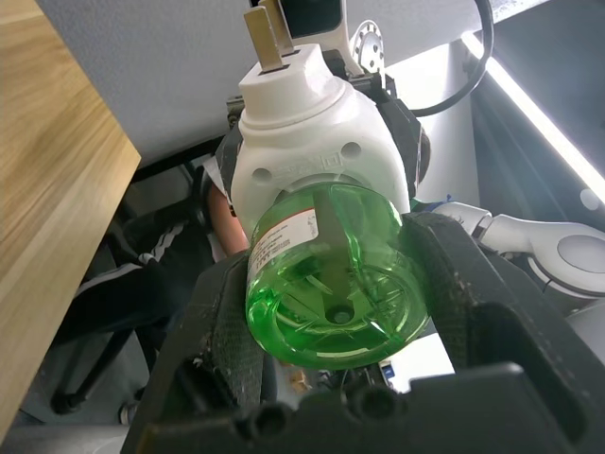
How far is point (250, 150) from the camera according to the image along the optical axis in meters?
0.106

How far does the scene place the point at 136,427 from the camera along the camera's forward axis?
71 millimetres

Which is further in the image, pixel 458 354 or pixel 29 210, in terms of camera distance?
pixel 29 210

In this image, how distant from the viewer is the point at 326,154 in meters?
0.101

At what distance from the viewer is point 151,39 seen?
0.624 metres

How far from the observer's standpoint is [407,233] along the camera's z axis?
89 millimetres

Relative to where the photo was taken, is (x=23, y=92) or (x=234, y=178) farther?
(x=23, y=92)

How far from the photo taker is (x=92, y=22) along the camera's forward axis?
550mm

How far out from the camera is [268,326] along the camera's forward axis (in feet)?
0.272

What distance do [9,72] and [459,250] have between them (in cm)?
38.0

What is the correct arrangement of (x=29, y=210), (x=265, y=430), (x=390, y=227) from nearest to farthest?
(x=265, y=430), (x=390, y=227), (x=29, y=210)

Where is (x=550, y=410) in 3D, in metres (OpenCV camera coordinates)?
(0.042, 0.031, 0.062)

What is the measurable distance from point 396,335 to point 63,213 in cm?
34.0

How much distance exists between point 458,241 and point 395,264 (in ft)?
0.054

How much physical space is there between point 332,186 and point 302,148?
0.014 m

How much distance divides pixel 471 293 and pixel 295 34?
14.4 cm

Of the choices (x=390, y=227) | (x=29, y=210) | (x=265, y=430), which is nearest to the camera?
(x=265, y=430)

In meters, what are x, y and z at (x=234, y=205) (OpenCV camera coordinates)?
(-0.021, -0.006, 0.114)

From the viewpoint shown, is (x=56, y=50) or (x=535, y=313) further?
(x=56, y=50)

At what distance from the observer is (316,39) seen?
0.169 meters

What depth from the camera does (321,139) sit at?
0.099 m

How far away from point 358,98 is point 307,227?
0.045 m

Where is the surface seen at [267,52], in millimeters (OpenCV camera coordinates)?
(-10, -48, 101)
